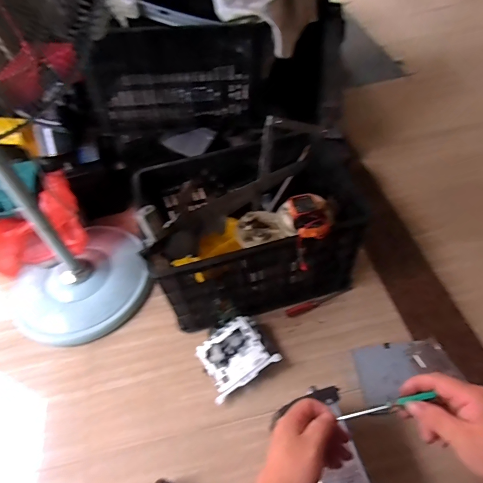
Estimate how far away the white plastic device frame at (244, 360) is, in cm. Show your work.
Endpoints: (215, 402), (281, 354)
Actual size ≈ 19.1 cm
Size in the image = √((281 - 215)² + (402 - 354)²) = 82 px
Focal length ≈ 370 px
Distance from the camera = focal length · actual size / size in the image = 370 · 19.1 / 82 = 86.2 cm
